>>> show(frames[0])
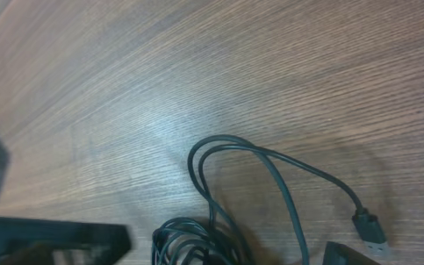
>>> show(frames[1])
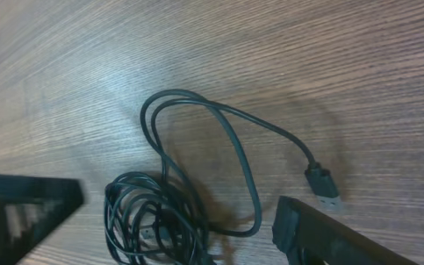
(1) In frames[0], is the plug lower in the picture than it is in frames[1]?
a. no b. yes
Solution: b
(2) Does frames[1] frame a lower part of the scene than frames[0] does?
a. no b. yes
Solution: b
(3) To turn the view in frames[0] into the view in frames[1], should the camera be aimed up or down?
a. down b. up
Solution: a
